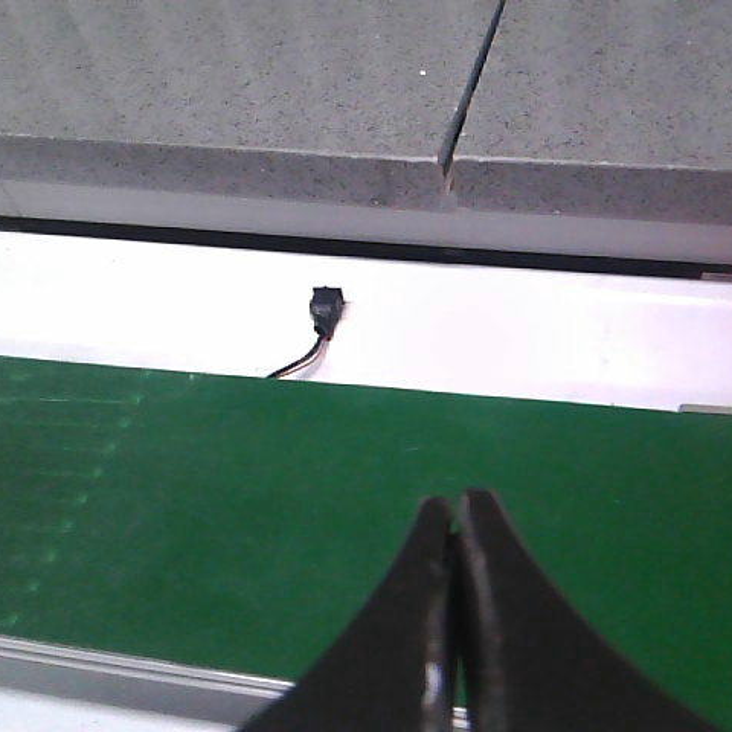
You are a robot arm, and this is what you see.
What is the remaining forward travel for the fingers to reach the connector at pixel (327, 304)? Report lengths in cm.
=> Around 38.7 centimeters
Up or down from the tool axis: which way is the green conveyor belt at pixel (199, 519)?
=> Down
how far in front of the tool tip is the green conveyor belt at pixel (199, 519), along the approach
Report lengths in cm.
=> Around 19.3 centimeters
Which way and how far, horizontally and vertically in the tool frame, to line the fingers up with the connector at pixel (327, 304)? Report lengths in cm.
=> Left by 8.9 centimeters, then down by 7.9 centimeters
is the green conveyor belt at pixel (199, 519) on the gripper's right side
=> No
